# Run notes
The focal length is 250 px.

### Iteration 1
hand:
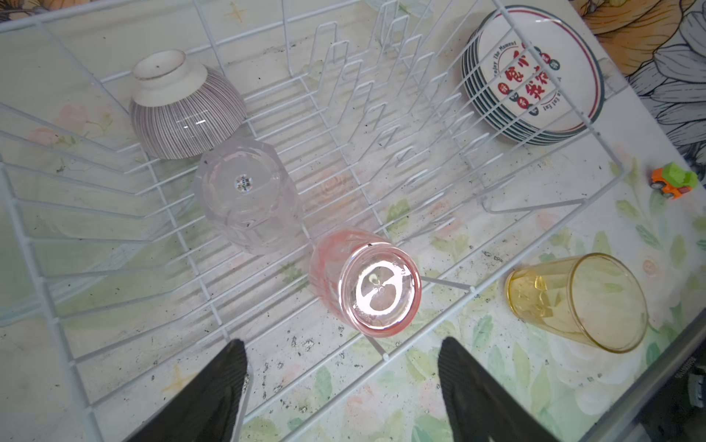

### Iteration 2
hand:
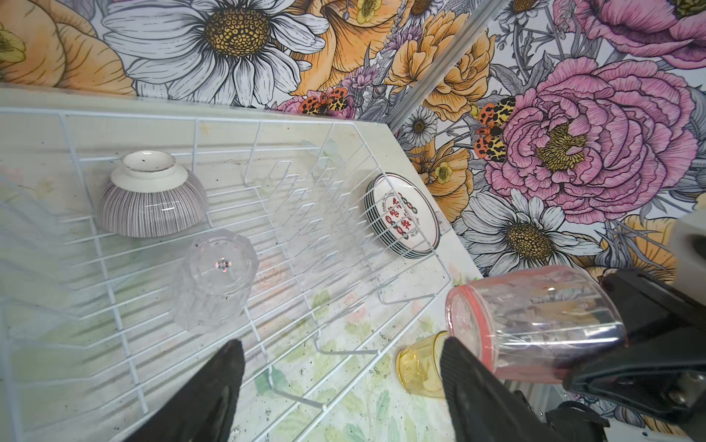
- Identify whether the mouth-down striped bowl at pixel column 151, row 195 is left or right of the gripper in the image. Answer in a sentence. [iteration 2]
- The mouth-down striped bowl at pixel column 151, row 195 is positioned to the gripper's left.
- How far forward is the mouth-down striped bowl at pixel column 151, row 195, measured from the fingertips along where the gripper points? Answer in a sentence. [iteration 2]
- Along the gripper's pointing direction, the mouth-down striped bowl at pixel column 151, row 195 lies ahead of the fingertips by 18.5 cm.
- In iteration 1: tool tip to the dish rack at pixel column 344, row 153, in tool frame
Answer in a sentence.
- Along the gripper's own axes, the dish rack at pixel column 344, row 153 is offset from the fingertips by 0.5 cm right, 0.7 cm up and 25.9 cm forward.
